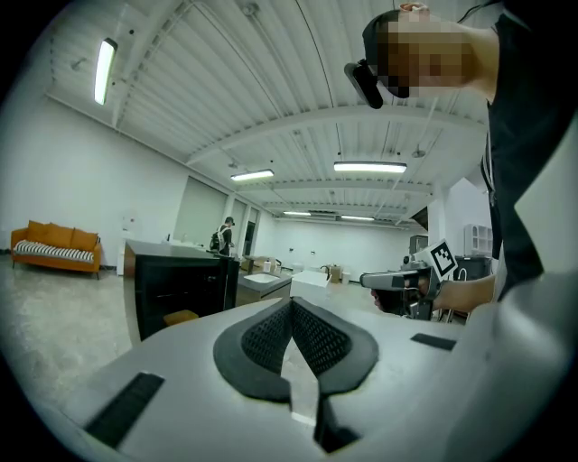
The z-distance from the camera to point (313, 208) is 5.0 metres.
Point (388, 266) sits 4.6 metres from the camera.
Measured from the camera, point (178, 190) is 2.8 metres away.
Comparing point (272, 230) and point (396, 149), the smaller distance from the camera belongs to point (396, 149).
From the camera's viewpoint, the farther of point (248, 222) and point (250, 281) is point (248, 222).
